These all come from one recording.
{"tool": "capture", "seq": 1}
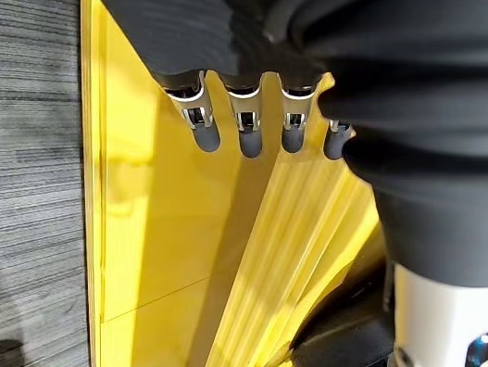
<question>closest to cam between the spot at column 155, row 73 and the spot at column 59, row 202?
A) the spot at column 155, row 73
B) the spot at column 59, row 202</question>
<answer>A</answer>
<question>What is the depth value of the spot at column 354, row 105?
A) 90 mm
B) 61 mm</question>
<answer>B</answer>
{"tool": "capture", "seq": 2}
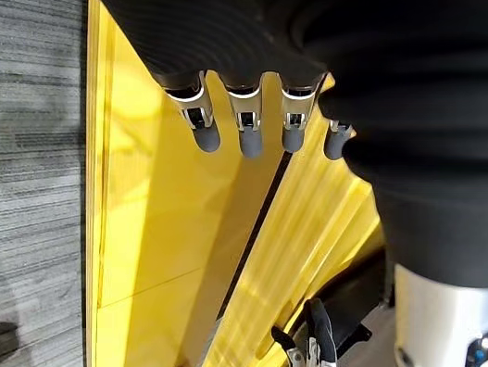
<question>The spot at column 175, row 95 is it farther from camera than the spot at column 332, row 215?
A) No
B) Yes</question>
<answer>A</answer>
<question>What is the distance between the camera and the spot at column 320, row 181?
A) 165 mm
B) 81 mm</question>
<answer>A</answer>
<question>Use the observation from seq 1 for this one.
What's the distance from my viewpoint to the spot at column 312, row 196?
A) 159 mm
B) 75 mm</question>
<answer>A</answer>
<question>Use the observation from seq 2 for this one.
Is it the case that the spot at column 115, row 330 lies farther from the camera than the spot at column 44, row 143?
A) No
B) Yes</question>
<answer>B</answer>
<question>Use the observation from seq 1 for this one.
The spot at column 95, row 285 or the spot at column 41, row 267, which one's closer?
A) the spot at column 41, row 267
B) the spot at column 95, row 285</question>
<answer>B</answer>
